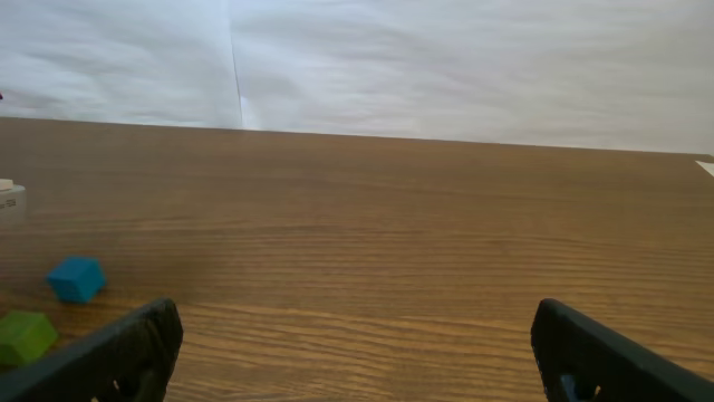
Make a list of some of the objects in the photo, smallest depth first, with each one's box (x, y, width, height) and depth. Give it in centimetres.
- green cube: [0, 310, 58, 56], 25.2 cm
- blue cube: [47, 257, 59, 47], 30.3 cm

